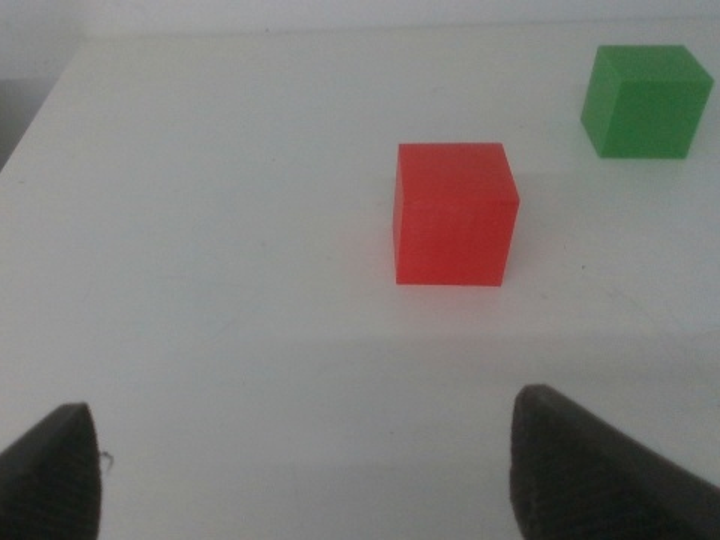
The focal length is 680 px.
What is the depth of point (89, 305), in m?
0.33
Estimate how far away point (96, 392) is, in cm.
28.2
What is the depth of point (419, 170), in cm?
30.7
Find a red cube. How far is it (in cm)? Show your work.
Position in the image: (453, 213)
Opposite edges: (456, 143), (456, 284)
Span in the image = 284 - 143 = 141 px
True span ≈ 6.6 cm
Depth = focal length · true span / span in the image = 680 · 6.6 / 141 = 31.8 cm
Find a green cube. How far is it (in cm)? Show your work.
Position in the image: (647, 99)
Opposite edges: (584, 102), (705, 102)
Span in the image = 705 - 584 = 121 px
True span ≈ 6.8 cm
Depth = focal length · true span / span in the image = 680 · 6.8 / 121 = 38.2 cm
